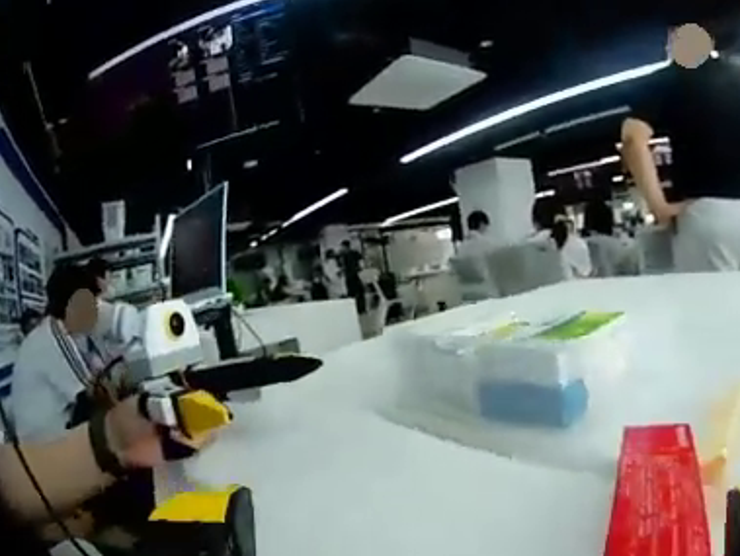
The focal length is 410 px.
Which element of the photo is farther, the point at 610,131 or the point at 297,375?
the point at 610,131

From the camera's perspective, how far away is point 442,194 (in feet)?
17.302

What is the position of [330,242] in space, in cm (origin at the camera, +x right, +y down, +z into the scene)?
(-52.8, -46.4, 548.6)

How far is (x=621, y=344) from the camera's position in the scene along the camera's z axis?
29.3 cm

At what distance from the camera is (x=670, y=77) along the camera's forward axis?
3.271ft

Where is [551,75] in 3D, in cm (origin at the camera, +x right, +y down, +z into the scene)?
(169.9, -213.4, 356.4)

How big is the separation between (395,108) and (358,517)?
457.2 centimetres

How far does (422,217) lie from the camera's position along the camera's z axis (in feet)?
17.580

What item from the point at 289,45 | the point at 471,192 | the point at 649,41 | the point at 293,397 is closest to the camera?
the point at 293,397

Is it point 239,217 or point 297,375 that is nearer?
point 297,375

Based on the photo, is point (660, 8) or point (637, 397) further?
point (660, 8)

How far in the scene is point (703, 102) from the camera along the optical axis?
0.919m

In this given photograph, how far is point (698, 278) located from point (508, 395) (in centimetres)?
78.3

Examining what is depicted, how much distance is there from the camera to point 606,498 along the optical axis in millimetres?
163

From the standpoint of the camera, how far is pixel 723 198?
0.940 m

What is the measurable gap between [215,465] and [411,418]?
186mm

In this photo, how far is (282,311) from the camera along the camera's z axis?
2225mm

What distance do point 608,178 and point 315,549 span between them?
398.9cm

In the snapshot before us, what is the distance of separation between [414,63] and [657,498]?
139.25 inches

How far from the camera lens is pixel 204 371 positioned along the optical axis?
0.374 metres

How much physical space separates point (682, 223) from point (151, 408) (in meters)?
1.459

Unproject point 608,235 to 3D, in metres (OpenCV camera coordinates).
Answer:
(1.524, -0.307, 2.352)

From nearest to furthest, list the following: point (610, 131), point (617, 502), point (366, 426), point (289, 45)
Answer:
point (617, 502), point (366, 426), point (289, 45), point (610, 131)
